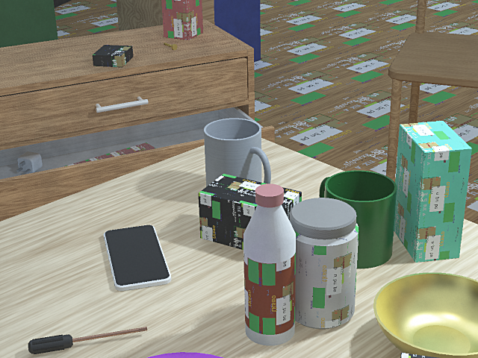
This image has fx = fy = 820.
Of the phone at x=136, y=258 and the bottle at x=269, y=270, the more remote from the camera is the phone.
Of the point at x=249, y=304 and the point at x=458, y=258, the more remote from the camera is the point at x=458, y=258.
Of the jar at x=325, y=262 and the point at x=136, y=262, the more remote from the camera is the point at x=136, y=262.
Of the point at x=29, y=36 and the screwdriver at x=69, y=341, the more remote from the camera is the point at x=29, y=36.
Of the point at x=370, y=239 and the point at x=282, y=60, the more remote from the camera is the point at x=282, y=60.
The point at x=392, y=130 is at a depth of 93 inches.
